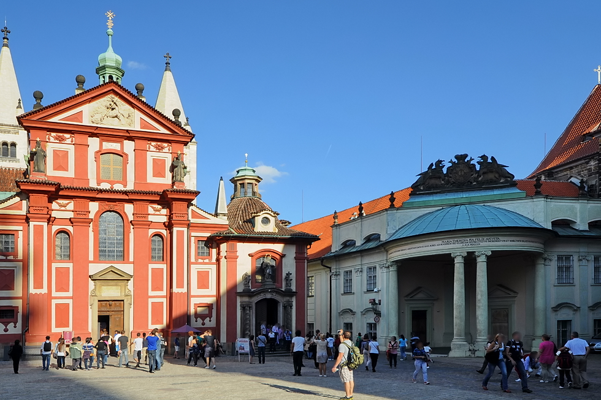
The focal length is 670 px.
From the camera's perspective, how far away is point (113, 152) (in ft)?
125

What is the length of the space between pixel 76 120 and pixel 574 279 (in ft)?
94.4

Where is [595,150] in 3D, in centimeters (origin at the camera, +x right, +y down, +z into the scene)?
(1874, -315, 4204)

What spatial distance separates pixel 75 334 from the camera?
117 feet

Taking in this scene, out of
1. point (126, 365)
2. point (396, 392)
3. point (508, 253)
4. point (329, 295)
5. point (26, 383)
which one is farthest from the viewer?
point (329, 295)

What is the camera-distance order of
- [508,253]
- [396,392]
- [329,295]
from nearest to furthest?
[396,392]
[508,253]
[329,295]

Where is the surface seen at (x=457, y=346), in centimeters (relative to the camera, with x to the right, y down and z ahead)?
(781, 728, 3293)

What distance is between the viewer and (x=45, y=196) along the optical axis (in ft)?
117

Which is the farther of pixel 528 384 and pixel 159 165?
pixel 159 165

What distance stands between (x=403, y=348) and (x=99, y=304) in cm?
1700

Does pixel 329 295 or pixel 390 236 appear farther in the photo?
pixel 329 295

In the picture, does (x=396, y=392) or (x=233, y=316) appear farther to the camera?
(x=233, y=316)

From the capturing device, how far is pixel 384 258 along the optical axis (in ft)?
127

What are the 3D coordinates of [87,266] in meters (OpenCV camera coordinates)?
(-11.54, 3.63, 36.55)

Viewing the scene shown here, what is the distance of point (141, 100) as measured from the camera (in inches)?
1535

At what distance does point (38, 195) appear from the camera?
3551 cm

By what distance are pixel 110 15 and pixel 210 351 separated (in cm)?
3321

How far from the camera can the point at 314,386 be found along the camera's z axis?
20.3 metres

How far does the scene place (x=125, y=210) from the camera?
38.0 metres

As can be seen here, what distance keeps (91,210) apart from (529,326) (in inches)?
969

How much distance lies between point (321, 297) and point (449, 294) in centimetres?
1213

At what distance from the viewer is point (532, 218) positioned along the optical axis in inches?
1423

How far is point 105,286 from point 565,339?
25096mm
